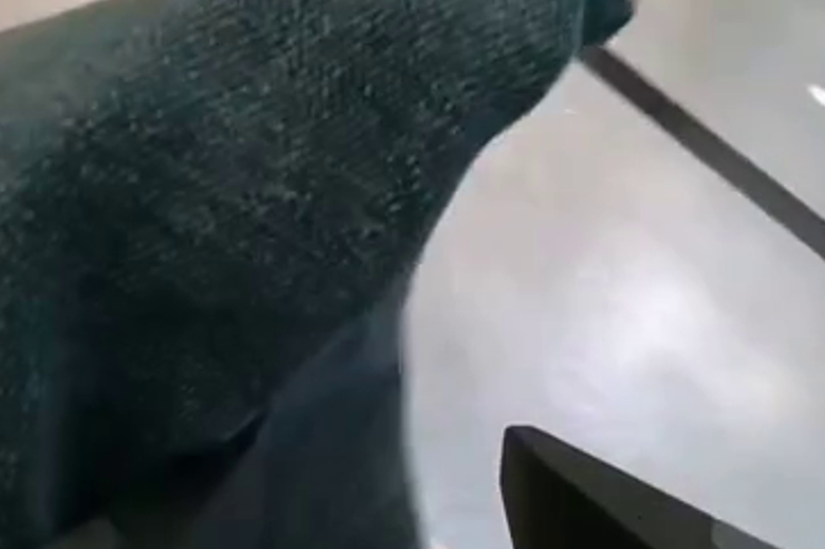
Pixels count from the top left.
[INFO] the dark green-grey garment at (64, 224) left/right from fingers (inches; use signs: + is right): -1.5
